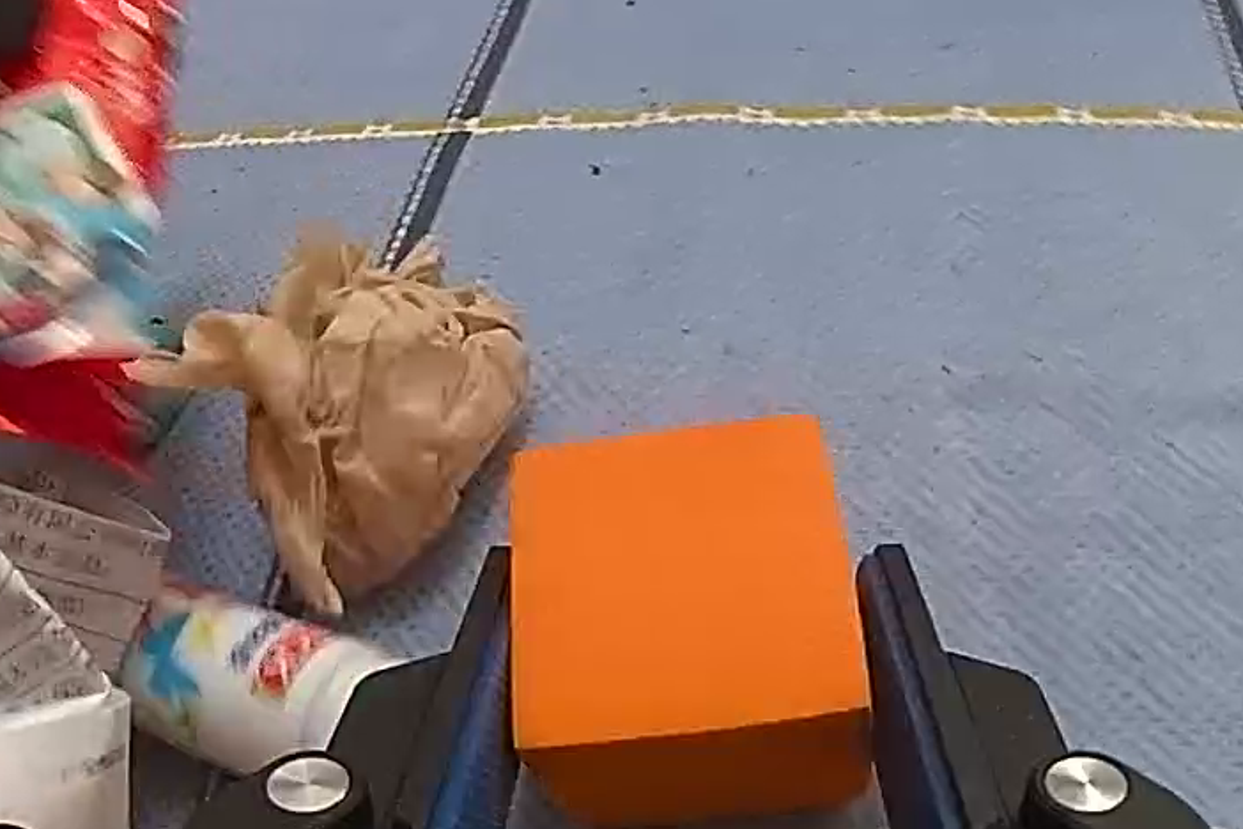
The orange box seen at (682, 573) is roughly 3.4 cm across.
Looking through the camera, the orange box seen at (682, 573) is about 10.5 cm away.
